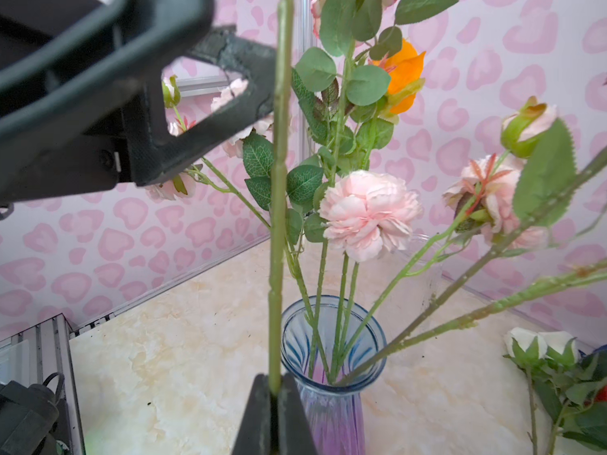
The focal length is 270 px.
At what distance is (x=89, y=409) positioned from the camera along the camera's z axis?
1.256 ft

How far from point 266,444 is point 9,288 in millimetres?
689

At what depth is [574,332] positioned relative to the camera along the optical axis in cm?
55.0

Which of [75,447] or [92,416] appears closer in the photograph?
[75,447]

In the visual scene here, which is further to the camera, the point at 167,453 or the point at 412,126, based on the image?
the point at 412,126

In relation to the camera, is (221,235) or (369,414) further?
(221,235)

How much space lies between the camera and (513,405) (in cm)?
42.9

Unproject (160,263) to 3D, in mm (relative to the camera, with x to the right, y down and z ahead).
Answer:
(-374, 88, 663)

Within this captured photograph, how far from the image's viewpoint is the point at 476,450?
0.38 meters

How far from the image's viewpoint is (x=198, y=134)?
10.3 cm

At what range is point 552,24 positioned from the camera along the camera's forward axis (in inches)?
18.06

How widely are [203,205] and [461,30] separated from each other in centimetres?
63.3

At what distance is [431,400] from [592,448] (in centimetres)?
18.1

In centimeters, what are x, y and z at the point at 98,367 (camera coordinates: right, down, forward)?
(-36.9, 23.6, 44.0)

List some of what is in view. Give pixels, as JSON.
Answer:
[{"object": "ribbed blue-to-purple glass vase", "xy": [340, 411]}]

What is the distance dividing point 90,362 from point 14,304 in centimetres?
20.8

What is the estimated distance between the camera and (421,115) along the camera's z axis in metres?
0.62

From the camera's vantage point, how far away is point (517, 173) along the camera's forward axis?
19.8 centimetres
